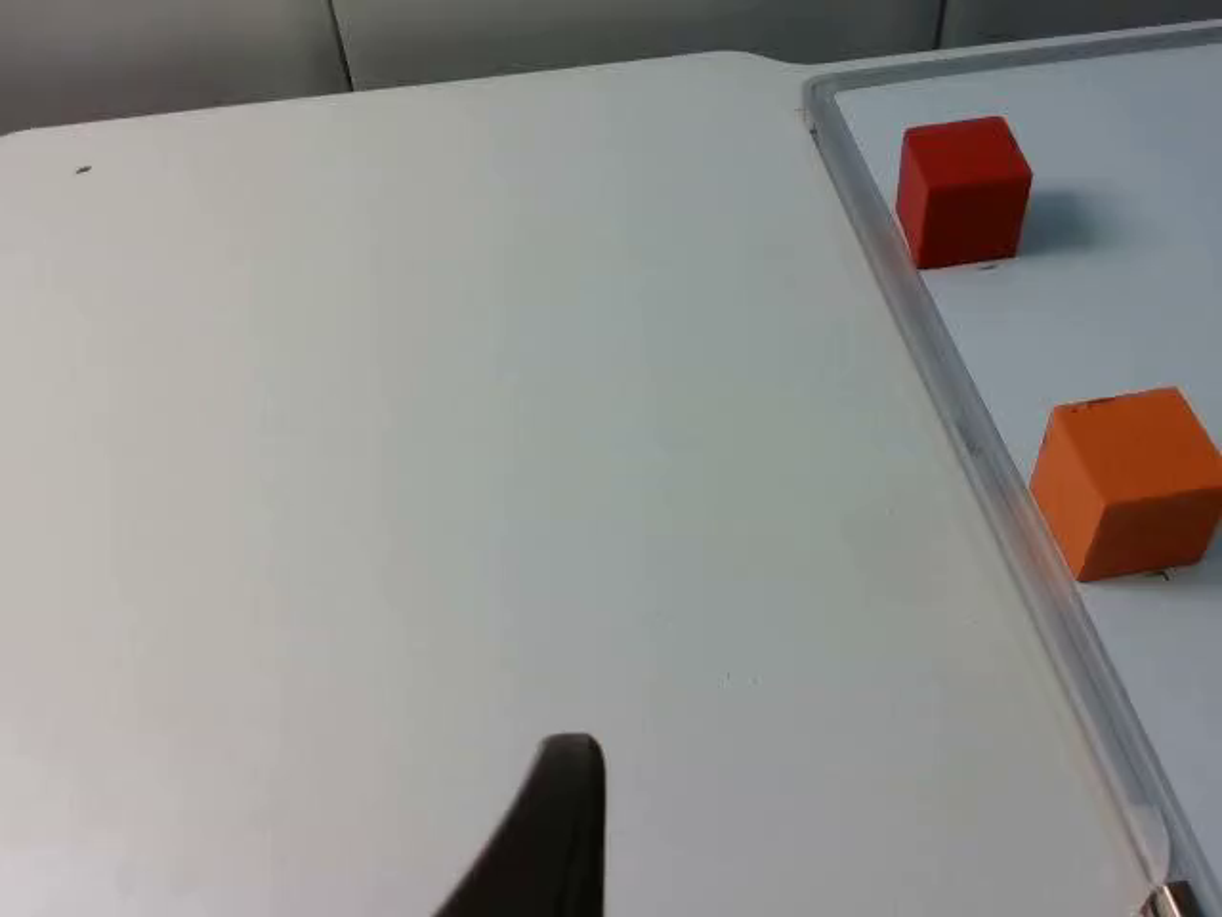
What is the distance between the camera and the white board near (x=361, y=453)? About 20.8 inches.
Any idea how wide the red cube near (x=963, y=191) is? About 2.6 inches.
